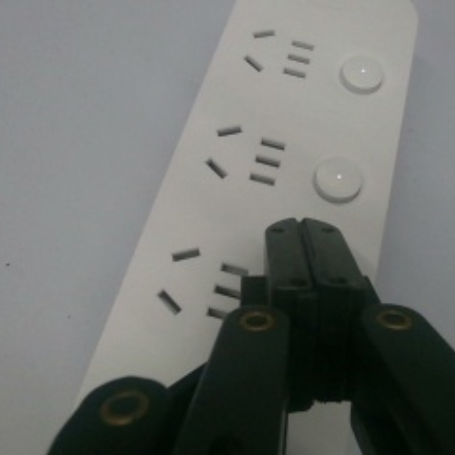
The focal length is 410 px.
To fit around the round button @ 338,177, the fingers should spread 1.4 centimeters.
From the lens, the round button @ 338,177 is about 12.1 centimeters away.
